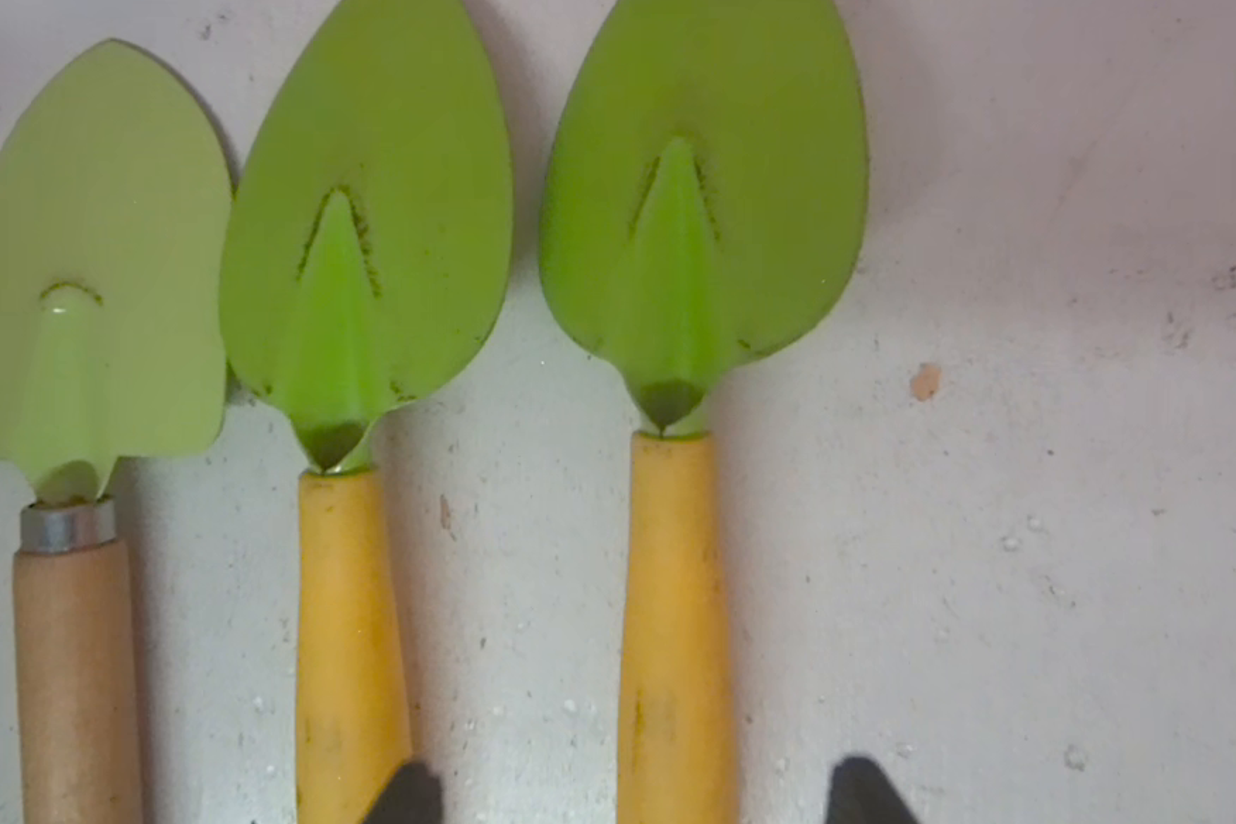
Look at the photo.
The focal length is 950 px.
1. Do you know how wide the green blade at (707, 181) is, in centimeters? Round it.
Roughly 8 centimeters.
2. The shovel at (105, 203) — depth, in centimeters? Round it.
Roughly 22 centimeters.
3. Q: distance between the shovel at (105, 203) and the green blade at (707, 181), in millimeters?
Roughly 143 millimeters.
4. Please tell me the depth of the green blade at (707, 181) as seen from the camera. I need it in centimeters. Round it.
Roughly 19 centimeters.
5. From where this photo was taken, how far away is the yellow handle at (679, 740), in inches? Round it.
Roughly 7 inches.
